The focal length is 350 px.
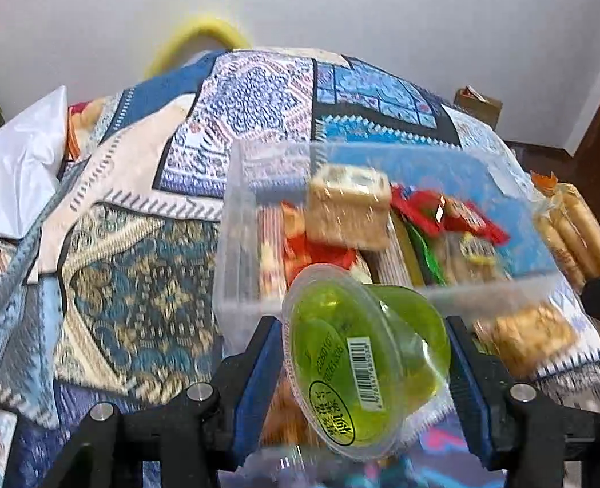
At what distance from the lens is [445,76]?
1.352 meters

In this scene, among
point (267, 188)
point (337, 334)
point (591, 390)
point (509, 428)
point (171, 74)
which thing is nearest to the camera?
point (509, 428)

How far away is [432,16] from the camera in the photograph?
3.728 feet

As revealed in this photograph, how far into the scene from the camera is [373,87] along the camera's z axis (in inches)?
19.44

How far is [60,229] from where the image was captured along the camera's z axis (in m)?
0.295

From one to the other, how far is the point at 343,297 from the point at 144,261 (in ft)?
0.835

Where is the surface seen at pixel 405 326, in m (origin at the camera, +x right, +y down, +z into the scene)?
(0.030, 0.024, 0.098)

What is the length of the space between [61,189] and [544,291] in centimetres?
57.9

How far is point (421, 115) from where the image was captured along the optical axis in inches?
19.39

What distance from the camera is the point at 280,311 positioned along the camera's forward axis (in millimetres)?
189

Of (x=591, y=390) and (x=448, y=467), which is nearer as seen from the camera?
(x=448, y=467)

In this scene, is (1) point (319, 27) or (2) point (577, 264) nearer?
(2) point (577, 264)

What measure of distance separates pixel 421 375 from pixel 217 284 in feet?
0.435

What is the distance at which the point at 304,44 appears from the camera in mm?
1198

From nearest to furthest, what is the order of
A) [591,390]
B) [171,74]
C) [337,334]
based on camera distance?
[337,334], [591,390], [171,74]

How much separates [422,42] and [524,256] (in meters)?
1.276

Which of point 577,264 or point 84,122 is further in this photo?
point 84,122

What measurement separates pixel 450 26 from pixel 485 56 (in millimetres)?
255

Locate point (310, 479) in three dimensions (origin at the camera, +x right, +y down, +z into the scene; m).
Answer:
(0.000, 0.137, 0.172)

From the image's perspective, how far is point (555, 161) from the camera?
1738 mm

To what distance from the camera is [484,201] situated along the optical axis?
1.189ft

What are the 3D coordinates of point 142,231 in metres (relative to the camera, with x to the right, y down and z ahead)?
(-0.153, -0.011, 0.317)

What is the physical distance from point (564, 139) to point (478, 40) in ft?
3.450
